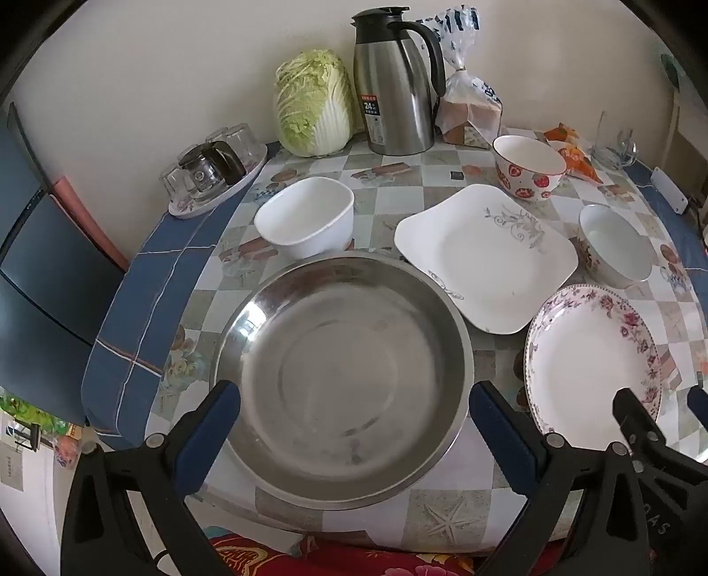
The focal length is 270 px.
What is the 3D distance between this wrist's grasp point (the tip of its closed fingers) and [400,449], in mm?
113

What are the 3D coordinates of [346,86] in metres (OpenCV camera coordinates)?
(-0.011, -0.378, 0.359)

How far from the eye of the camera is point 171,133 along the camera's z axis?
1.796 feet

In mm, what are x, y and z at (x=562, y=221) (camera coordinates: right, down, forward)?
(289, -115, 279)

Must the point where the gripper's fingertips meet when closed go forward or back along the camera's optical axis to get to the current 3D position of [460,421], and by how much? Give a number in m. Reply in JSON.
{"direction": "forward", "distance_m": 0.041}

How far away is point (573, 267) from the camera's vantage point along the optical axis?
0.694 ft

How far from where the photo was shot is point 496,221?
0.950 feet

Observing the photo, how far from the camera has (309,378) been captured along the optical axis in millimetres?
247

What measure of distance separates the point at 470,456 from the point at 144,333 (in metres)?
0.459

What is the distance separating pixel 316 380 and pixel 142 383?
270 mm

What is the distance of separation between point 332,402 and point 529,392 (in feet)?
0.552

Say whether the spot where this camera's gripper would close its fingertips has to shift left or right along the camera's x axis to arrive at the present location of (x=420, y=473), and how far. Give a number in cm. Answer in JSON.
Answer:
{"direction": "right", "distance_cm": 4.8}

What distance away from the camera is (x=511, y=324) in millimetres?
207

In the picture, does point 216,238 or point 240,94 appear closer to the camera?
point 216,238

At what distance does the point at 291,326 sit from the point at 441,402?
16.8 centimetres

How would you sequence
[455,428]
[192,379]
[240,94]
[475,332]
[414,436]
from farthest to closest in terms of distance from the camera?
[240,94] → [192,379] → [475,332] → [414,436] → [455,428]

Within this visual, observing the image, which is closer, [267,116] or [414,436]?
[414,436]

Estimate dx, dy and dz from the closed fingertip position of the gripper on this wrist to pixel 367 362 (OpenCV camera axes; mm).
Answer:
(13, 18, 115)

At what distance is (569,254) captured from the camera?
0.222 metres

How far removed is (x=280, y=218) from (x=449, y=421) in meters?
0.297

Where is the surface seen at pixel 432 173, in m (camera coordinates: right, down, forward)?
(0.124, -0.205, 0.376)

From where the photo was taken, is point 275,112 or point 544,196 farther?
point 275,112

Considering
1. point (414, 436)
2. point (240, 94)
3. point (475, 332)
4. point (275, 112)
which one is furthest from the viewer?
point (240, 94)

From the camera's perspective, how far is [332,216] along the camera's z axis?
1.162 feet

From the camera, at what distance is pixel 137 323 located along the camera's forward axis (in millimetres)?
353

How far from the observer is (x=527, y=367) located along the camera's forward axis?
0.181 m

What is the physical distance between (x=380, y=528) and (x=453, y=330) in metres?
0.176
